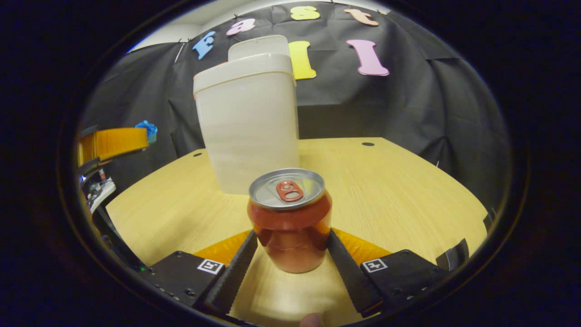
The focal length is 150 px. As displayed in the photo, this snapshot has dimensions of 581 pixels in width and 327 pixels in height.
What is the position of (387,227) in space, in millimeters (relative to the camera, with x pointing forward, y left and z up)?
(154, -132, -93)

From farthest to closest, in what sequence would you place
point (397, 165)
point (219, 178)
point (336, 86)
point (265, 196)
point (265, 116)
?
point (336, 86) > point (397, 165) > point (219, 178) > point (265, 116) > point (265, 196)

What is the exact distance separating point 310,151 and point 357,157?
0.176 meters

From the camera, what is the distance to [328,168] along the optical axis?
369mm

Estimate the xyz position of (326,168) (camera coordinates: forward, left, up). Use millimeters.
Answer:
(367, -89, -1)

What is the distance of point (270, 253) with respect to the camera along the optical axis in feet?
0.362

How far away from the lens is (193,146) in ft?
2.917

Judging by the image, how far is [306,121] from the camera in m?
0.675

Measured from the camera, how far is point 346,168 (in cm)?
35.4

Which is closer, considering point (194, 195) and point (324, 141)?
point (194, 195)

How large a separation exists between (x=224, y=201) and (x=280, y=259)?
0.200 metres

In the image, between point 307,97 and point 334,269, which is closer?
point 334,269

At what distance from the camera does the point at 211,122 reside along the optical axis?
22.3 cm

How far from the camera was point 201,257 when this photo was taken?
73mm

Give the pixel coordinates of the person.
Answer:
(312,320)

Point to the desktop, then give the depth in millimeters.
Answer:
(386, 182), 258 millimeters

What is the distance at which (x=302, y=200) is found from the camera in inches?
3.75

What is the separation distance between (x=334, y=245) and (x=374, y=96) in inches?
28.42

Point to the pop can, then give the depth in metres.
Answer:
(289, 218), 0.091 metres

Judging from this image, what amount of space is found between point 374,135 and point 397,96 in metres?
0.274
